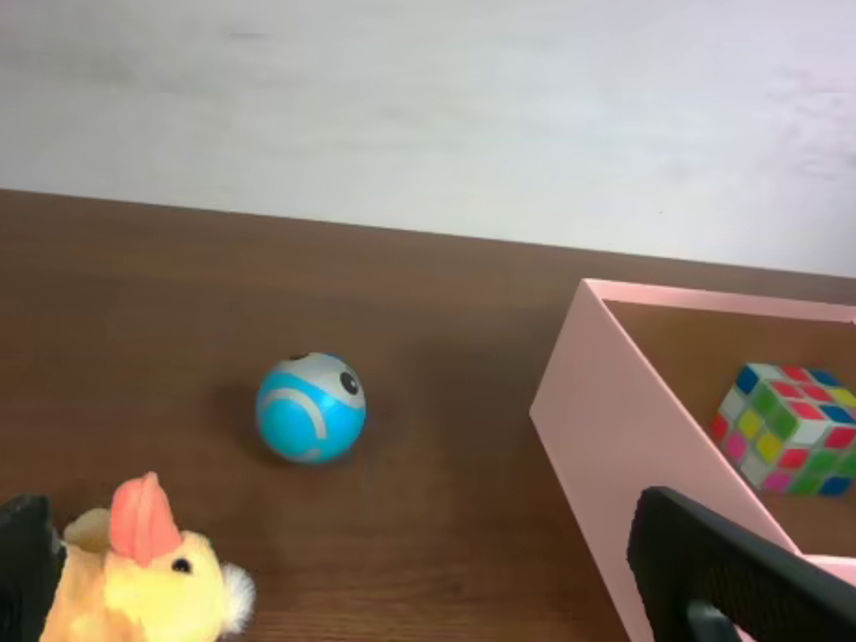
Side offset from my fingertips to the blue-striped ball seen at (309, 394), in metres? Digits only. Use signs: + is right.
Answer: -0.021
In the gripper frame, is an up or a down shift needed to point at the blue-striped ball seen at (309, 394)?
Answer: down
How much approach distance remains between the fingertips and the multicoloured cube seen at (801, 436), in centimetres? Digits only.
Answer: 20.1
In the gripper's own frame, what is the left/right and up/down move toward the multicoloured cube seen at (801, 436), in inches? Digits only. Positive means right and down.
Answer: [10.0, 5.5]
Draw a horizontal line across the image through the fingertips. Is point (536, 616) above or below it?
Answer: below
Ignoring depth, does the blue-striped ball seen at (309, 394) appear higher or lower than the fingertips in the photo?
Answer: higher
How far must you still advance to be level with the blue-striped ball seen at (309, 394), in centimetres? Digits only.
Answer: 17.8
